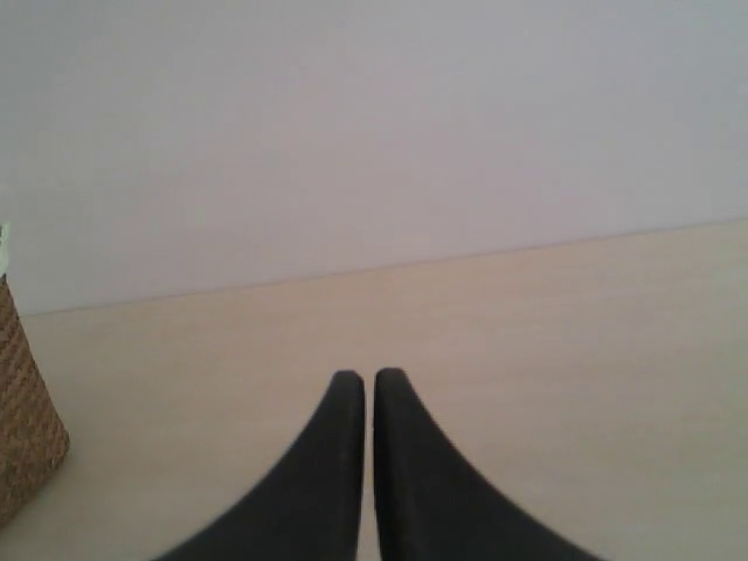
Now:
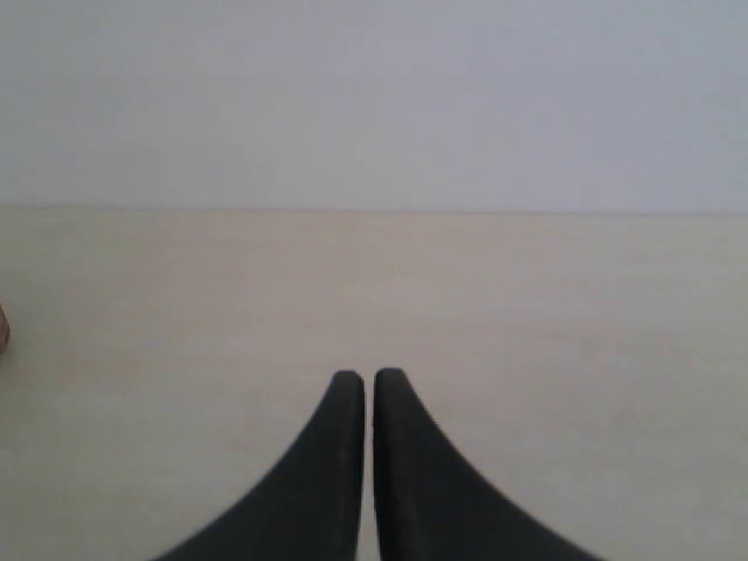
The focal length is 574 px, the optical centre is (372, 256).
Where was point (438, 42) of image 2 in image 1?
[438, 96]
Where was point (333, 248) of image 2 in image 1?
[367, 307]
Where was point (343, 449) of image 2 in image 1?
on the gripper
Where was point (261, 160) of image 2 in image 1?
[287, 233]
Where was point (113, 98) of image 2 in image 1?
[144, 198]
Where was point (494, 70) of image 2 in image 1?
[497, 113]
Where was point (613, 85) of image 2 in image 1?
[616, 108]
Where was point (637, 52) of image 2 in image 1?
[634, 72]
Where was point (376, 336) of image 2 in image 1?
[420, 391]
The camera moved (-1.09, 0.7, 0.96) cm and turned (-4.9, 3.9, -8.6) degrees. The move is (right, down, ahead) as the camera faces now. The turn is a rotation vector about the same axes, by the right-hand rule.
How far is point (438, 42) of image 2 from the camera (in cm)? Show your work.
Match in image 1: (438, 96)
Lens distortion: small
With the camera's turn undone = (438, 96) rotated by (4.9, -3.9, 8.6) degrees = (427, 52)
Shift in x = 427 - 438 = -11 px
Pixels from centre = 427 - 372 = 55 px
Depth = (focal length × move right - pixels from centre × move ahead) / shift = (574 × (-1.09) - 55 × 0.96) / (-11) = (-625.66 - 52.8) / (-11) = -678.46 / (-11) = 61.7 cm
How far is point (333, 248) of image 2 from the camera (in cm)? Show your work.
Match in image 1: (367, 307)
Lens distortion: small
With the camera's turn undone = (367, 307) rotated by (4.9, -3.9, 8.6) degrees = (324, 254)
Shift in x = 324 - 333 = -9 px, too small to triangulate
Estimated depth ≈ 63.3 cm
